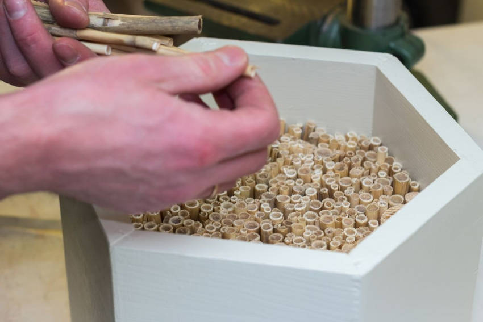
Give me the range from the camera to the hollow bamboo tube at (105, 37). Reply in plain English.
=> About 0.539 metres.
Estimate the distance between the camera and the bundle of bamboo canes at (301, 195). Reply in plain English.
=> Approximately 0.596 metres.
